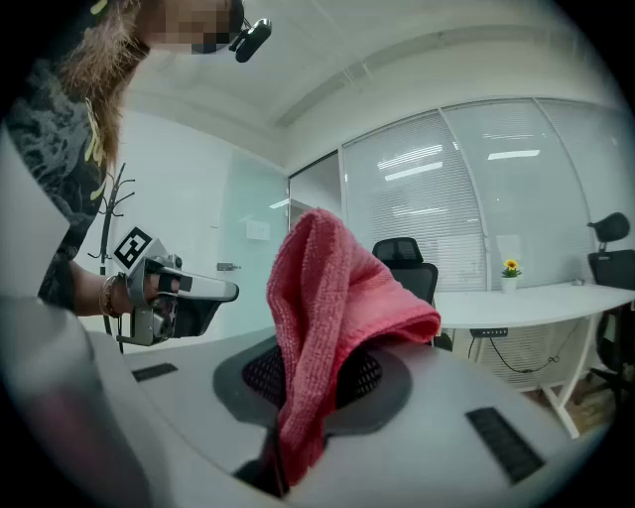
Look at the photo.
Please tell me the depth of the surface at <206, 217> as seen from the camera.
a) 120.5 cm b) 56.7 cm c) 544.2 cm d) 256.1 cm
a
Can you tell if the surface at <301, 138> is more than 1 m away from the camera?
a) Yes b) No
a
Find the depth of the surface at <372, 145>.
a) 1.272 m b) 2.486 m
a
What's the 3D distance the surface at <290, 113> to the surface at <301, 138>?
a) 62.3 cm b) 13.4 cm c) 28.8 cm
a
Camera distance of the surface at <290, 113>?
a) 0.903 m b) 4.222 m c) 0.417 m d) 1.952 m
d
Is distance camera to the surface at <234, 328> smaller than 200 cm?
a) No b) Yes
b
